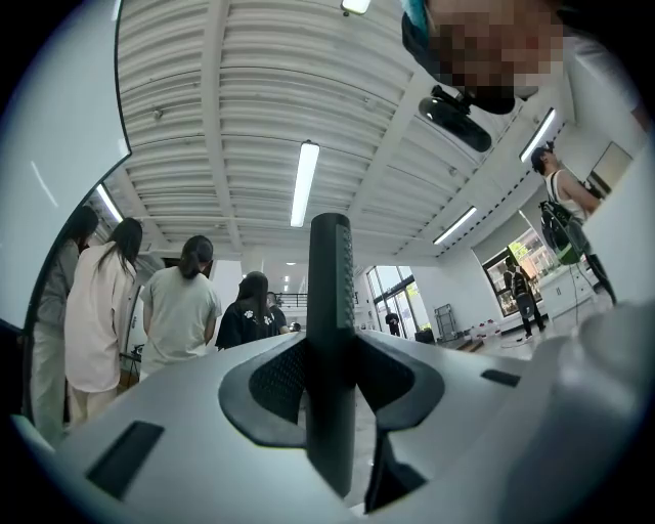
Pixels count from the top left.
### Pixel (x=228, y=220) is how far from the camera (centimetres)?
212.8

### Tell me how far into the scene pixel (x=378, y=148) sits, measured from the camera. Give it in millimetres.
1583

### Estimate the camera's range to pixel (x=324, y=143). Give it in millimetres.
1522

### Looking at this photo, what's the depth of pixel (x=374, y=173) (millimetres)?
1828

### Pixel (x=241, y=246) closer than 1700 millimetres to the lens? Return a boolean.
false

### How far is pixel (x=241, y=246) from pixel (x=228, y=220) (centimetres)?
73.7

